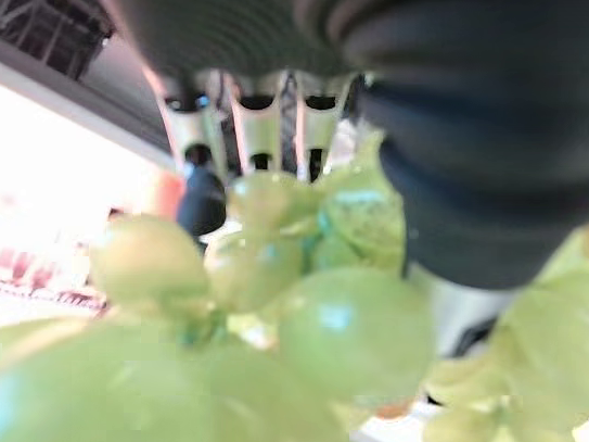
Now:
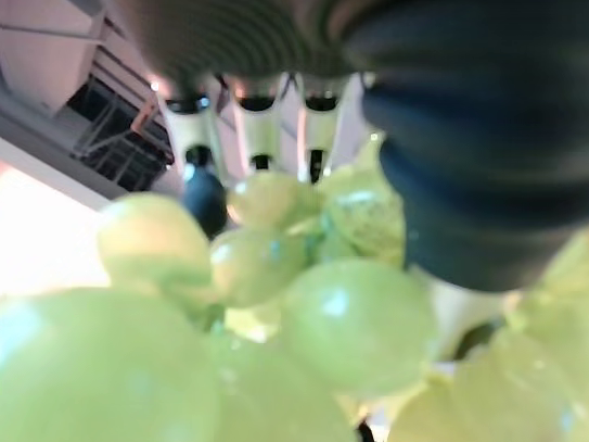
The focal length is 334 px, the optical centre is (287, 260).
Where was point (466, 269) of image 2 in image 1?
on the gripper
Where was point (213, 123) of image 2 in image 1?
on the gripper
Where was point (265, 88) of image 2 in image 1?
on the gripper
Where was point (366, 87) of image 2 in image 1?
on the gripper
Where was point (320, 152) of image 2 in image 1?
on the gripper
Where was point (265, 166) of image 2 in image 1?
on the gripper
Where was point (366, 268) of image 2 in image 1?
moved
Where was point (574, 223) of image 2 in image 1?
on the gripper
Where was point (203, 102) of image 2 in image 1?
on the gripper
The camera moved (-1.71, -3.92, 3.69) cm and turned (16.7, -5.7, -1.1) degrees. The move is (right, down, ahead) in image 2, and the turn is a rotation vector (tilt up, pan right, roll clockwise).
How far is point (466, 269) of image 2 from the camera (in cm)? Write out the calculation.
Same point in image 1: it moves with the camera, so can't triangulate
Depth by eye ~ 6.1 cm
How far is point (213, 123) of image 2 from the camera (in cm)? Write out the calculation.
Same point in image 1: it moves with the camera, so can't triangulate
Depth by eye ~ 11.5 cm
